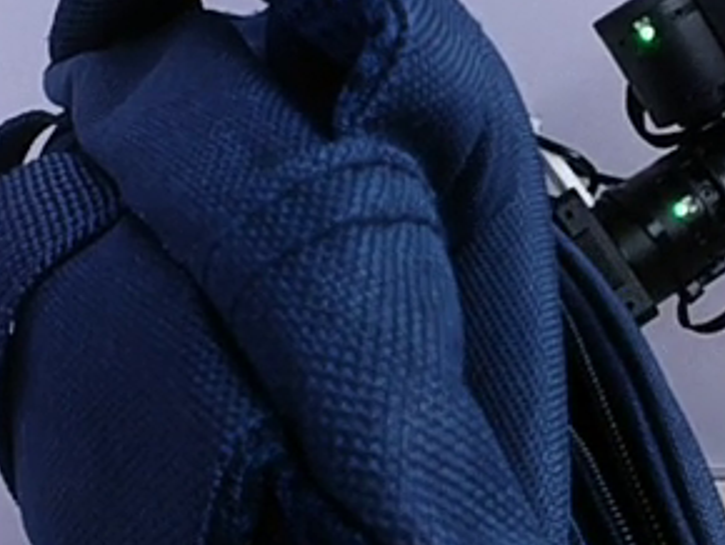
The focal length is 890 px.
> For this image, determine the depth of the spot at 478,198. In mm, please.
about 77 millimeters
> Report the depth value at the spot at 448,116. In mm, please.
about 73 millimeters
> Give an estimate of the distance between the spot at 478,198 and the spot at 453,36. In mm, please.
about 14 millimeters
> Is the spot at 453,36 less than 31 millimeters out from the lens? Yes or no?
no
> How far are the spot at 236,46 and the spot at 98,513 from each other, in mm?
about 44 millimeters
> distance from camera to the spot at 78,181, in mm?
about 84 millimeters
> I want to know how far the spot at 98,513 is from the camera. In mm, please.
about 72 millimeters
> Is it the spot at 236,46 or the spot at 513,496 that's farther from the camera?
the spot at 236,46
